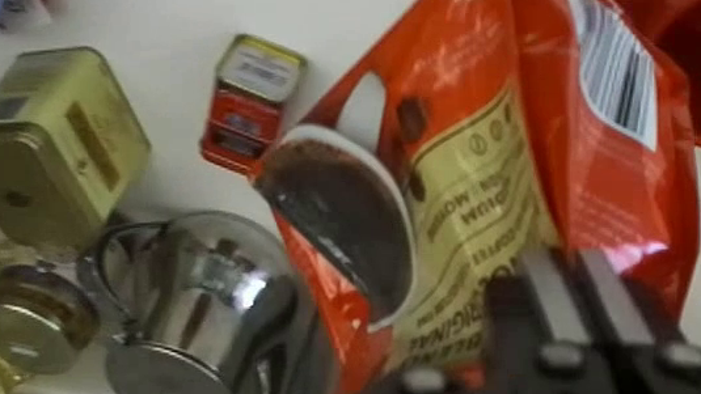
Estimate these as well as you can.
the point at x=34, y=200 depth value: 583 mm
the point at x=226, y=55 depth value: 575 mm
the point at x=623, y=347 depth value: 135 mm
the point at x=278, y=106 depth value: 569 mm
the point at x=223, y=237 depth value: 636 mm
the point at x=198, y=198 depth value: 657 mm
